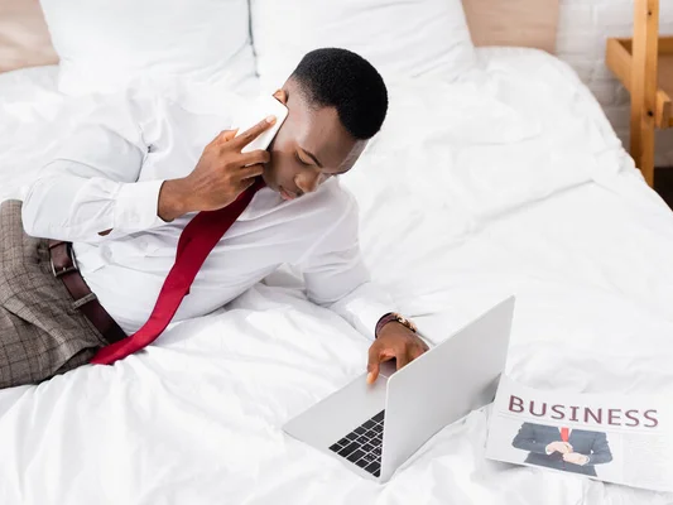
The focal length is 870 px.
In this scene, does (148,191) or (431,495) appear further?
(148,191)

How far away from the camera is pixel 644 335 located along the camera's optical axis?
138 centimetres

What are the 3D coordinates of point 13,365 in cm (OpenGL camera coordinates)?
(-47, -16, -127)

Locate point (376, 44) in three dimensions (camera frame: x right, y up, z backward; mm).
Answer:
(105, 540, -2266)

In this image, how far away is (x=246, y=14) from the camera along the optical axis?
91.3 inches

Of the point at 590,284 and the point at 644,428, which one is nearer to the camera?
the point at 644,428

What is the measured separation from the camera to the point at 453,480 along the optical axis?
1.08m

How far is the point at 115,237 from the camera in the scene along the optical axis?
135 cm

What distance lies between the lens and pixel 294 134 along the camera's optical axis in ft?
3.86

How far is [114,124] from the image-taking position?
1.33 metres

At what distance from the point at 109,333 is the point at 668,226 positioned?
1075 mm

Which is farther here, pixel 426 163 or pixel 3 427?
pixel 426 163

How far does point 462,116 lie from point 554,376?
91 centimetres

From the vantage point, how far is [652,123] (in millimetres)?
2237

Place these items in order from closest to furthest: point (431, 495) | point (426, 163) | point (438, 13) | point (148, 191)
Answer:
point (431, 495) → point (148, 191) → point (426, 163) → point (438, 13)

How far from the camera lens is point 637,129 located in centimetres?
232

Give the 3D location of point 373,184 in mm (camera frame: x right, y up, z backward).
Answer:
(78, 143, -1850)

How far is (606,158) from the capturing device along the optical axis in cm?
194

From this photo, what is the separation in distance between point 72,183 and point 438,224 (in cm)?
76

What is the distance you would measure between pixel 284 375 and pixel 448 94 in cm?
111

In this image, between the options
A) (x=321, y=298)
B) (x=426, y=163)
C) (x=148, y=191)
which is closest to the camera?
(x=148, y=191)

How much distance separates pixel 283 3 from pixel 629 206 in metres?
1.04

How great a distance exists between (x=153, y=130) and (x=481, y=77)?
1.17m
